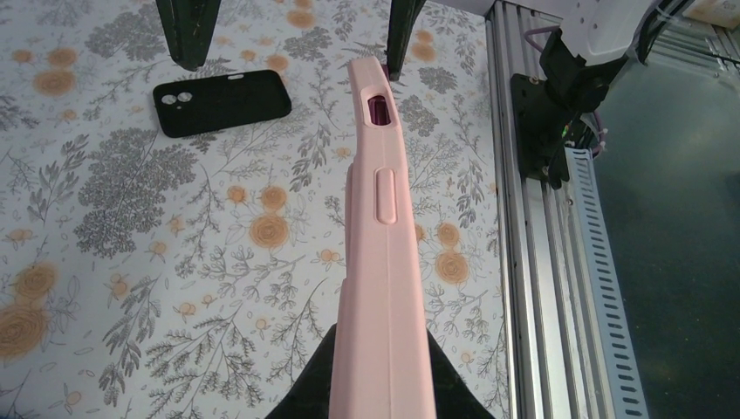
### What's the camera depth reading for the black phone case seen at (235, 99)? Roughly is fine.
approximately 466mm

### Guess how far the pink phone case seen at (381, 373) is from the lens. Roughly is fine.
approximately 54mm

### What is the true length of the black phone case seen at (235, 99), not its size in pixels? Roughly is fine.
approximately 153mm

